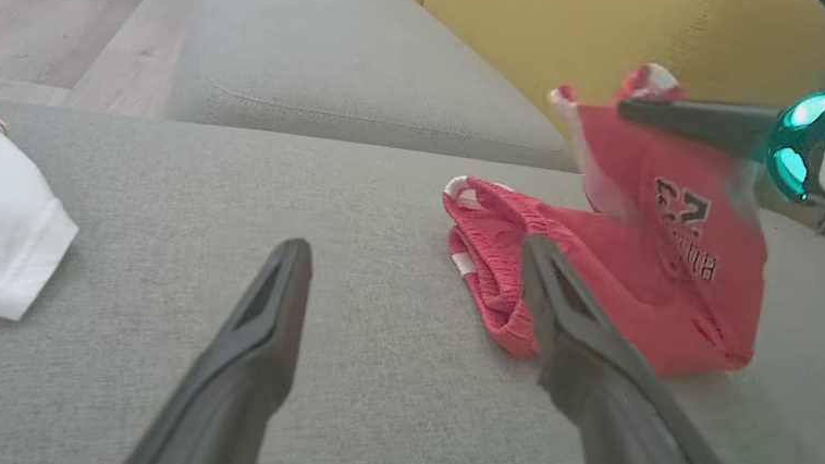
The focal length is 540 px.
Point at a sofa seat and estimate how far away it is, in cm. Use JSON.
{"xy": [317, 57], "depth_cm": 70.4}
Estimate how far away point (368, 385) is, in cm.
24.4
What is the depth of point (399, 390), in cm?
24.7
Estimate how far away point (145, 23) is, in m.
1.649
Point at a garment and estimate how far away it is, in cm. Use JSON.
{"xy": [665, 247], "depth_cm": 30.4}
